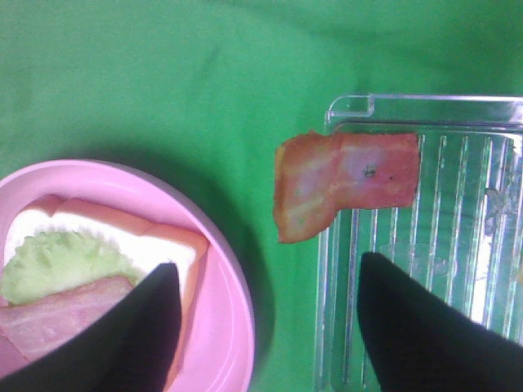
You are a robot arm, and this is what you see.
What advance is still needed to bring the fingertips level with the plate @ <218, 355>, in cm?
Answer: The plate @ <218, 355>: 11.4 centimetres.
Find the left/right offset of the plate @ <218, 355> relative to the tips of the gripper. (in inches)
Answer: Probably 1.0 inches left.
